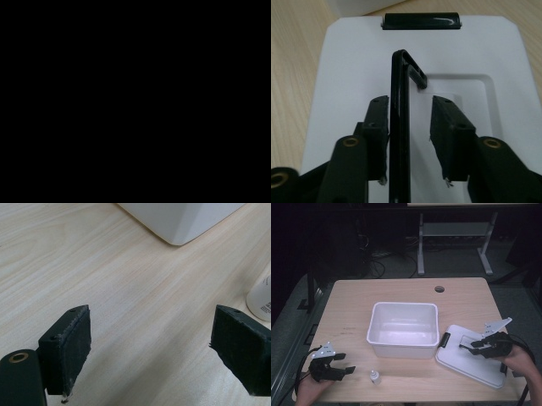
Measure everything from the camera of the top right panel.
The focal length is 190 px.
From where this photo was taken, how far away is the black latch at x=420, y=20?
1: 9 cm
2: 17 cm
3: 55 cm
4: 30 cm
2
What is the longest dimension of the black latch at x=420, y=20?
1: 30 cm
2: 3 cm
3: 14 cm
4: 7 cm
4
